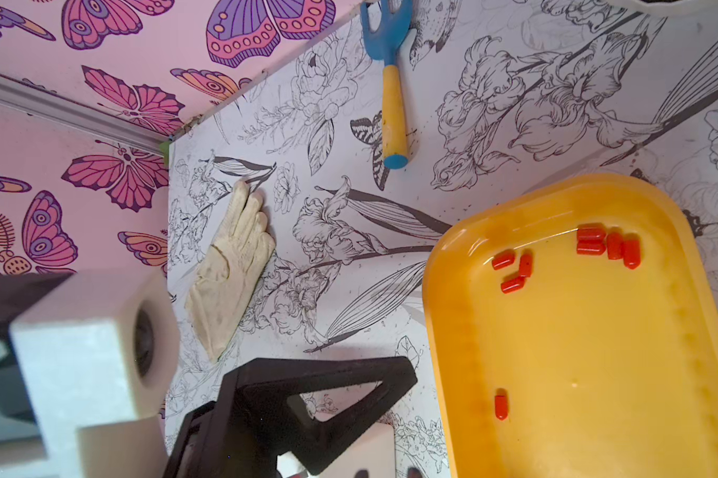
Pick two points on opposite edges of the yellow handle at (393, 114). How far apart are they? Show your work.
True size ≈ 10.4 cm
Edge pixels: (392, 64), (395, 168)
Apparent size = √((395 - 392)² + (168 - 64)²) = 104 px
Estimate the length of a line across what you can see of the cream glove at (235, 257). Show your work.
True size ≈ 24.1 cm
Edge pixels: (199, 340), (260, 202)
Apparent size = √((260 - 199)² + (340 - 202)²) = 151 px
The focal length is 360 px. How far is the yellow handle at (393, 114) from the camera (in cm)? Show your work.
Distance = focal length × true size / apparent size = 360 × 10.4 / 104 = 36.0 cm
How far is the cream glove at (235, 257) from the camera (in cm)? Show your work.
Distance = focal length × true size / apparent size = 360 × 24.1 / 151 = 57.5 cm
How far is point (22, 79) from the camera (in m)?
0.574
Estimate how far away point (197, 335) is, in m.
0.581
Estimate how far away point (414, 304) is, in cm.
36.0
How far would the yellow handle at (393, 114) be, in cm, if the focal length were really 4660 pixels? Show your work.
Distance = focal length × true size / apparent size = 4660 × 10.4 / 104 = 466.0 cm
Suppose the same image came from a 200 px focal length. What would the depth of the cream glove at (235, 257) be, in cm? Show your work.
Distance = focal length × true size / apparent size = 200 × 24.1 / 151 = 31.9 cm
